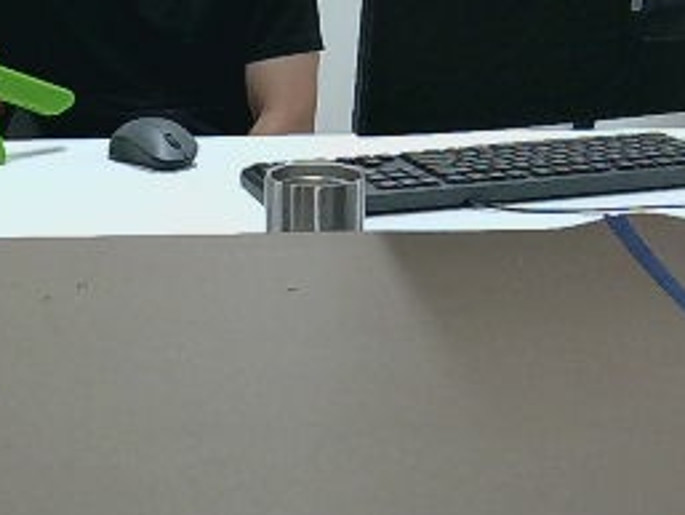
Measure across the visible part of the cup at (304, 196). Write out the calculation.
Actual size ~ 5.5 cm
Edges: (265, 196), (363, 196)
Size in pixels = 363 - 265 = 98 px
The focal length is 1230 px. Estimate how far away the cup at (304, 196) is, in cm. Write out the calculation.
Distance = focal length * actual size / size in pixels = 1230 * 5.5 / 98 = 69.0 cm
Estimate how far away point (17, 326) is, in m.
0.543
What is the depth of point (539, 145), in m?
1.188
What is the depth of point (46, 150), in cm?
129.2
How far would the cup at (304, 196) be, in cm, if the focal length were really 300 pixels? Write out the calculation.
Distance = focal length * actual size / size in pixels = 300 * 5.5 / 98 = 16.8 cm
